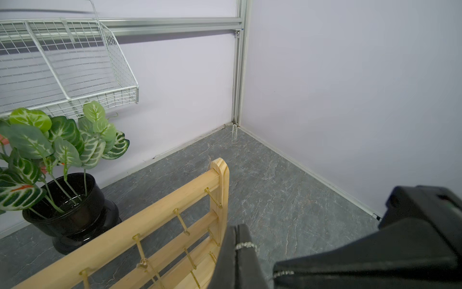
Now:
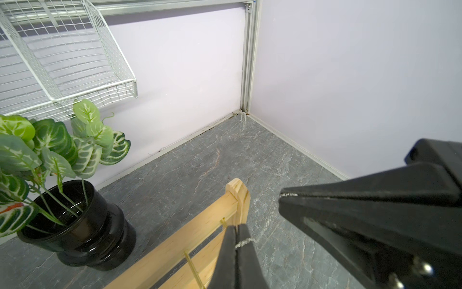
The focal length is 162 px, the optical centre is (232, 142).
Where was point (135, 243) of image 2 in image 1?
hidden
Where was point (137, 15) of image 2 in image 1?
[141, 36]
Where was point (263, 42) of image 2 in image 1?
[250, 63]
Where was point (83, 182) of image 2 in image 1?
[85, 175]
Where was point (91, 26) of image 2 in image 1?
[102, 44]
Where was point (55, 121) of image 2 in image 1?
[67, 118]
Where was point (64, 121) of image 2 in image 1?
[74, 119]
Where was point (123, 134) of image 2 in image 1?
[123, 134]
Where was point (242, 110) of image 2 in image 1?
[233, 122]
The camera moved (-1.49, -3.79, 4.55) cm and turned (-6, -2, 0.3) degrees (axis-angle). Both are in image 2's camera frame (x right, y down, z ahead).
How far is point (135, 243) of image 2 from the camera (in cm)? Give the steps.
Match in image 1: hidden, so can't triangulate
Depth by eye ≈ 37.7 cm
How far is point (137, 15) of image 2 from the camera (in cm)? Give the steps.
Match in image 1: (141, 36)
Lens distortion: small, but non-square pixels can throw off triangulation
Depth by eye ≈ 37.1 cm
